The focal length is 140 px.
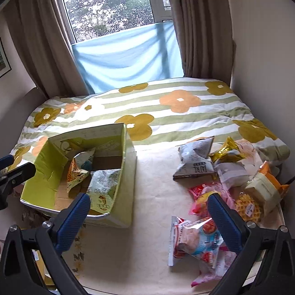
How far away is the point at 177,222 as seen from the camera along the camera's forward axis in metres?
0.25

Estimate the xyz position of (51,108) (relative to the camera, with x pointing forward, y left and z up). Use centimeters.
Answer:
(105.4, 90.8, 37.9)

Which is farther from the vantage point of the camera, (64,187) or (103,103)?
(103,103)

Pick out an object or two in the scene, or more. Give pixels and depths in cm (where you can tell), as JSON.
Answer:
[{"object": "striped flower quilt", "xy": [170, 109], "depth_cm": 82.3}, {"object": "red-and-white packet", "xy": [193, 240], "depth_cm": 18.6}, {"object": "green-lined cardboard box", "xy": [129, 165]}]

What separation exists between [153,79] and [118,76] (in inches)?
14.64

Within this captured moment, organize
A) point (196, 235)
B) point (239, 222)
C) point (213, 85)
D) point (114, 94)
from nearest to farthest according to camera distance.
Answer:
point (239, 222), point (196, 235), point (213, 85), point (114, 94)

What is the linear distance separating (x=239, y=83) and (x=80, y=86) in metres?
1.56

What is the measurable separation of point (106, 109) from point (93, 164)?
636 millimetres

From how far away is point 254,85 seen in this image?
2.408ft

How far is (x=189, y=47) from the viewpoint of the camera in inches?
37.49

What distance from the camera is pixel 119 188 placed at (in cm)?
23.3

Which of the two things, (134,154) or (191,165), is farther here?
(134,154)

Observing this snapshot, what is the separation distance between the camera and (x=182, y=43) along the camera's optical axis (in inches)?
36.91

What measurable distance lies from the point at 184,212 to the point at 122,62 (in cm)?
137.8

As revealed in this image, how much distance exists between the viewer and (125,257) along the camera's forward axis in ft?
0.78

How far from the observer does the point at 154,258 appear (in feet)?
0.75

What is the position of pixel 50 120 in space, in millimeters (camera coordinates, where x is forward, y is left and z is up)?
(954, 824, 243)

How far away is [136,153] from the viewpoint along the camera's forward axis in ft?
1.38
